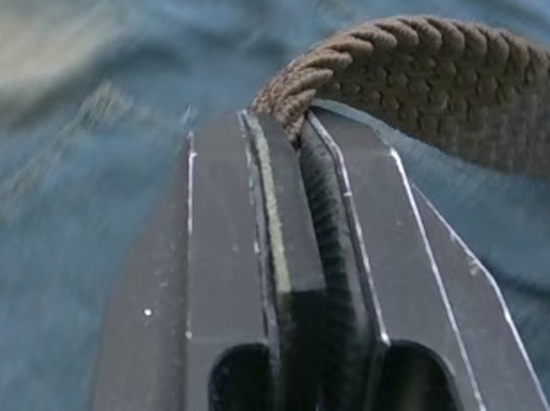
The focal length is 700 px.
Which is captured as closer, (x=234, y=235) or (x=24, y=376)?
(x=234, y=235)

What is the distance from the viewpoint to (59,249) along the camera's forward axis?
232mm

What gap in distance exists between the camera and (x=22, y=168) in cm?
25.2

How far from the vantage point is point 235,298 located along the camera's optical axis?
62mm

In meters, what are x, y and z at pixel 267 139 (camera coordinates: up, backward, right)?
(0.008, -0.078, -0.001)

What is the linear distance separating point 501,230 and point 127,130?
13.6cm

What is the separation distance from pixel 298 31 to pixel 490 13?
0.076 metres

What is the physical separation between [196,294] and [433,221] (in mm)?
25

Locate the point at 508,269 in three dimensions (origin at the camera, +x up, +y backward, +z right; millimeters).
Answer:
(-18, -210, 67)

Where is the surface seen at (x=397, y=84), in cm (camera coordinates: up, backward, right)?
(2.0, -11.5, 2.0)

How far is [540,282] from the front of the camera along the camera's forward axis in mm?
207

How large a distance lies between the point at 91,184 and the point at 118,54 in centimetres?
6.5

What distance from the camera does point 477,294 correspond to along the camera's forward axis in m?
0.066

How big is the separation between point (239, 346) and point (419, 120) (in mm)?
77

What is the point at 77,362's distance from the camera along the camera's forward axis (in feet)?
0.681

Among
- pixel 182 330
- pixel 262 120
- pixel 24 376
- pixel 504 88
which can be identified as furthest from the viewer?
pixel 24 376

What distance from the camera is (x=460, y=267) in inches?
2.66

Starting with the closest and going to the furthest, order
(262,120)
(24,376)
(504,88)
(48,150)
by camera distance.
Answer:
(262,120), (504,88), (24,376), (48,150)

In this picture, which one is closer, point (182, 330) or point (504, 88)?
point (182, 330)

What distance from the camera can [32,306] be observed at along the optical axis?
22.0 centimetres

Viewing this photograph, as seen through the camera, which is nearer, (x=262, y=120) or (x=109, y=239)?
(x=262, y=120)

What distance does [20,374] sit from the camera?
0.207 metres
